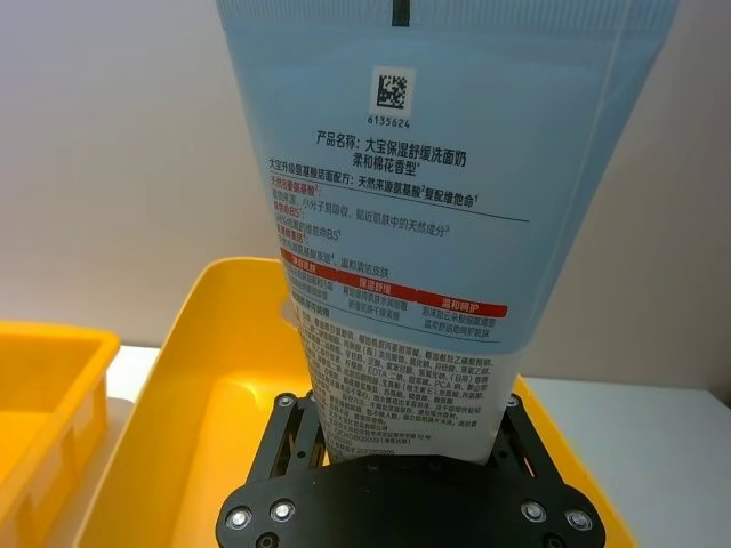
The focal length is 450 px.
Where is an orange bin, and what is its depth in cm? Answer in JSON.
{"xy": [51, 364], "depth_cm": 31.2}
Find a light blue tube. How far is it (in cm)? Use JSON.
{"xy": [435, 151], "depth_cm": 7.6}
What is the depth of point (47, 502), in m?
0.240
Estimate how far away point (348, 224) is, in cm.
9.0
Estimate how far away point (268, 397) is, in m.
0.394
